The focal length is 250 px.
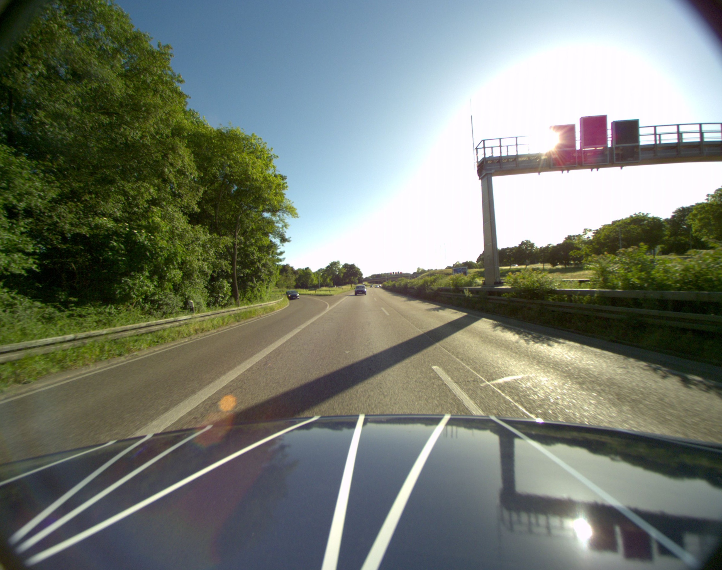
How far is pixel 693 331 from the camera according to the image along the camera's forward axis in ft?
15.9

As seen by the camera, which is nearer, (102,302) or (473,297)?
(102,302)

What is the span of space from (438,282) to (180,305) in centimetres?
1987

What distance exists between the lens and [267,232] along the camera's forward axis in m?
24.2

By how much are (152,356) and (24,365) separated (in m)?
2.47

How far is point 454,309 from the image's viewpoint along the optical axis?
14788 mm

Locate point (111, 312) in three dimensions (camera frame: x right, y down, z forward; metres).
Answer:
(-9.09, 0.89, 9.18)

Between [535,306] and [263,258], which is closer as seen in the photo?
[535,306]

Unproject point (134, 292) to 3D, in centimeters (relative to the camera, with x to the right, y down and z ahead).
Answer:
(-878, 20, 976)

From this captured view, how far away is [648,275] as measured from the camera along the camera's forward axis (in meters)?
6.84

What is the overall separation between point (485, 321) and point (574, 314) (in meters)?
3.10

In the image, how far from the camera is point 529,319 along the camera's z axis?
9.21m

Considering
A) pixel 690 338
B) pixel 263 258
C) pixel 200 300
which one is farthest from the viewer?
pixel 263 258

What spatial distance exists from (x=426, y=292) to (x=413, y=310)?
9.68 m

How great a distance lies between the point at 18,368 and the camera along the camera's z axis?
468 centimetres

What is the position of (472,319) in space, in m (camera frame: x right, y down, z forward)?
(4.78, 1.35, 10.96)

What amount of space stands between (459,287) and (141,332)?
16.3m

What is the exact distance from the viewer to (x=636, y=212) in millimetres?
66137

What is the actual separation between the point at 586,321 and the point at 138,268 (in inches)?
596

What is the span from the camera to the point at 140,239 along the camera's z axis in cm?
982

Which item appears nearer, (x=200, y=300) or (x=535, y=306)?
(x=535, y=306)

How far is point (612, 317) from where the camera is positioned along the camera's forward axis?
21.6 feet

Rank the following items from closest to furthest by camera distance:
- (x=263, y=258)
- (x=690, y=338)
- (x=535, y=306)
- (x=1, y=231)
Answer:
(x=690, y=338), (x=1, y=231), (x=535, y=306), (x=263, y=258)
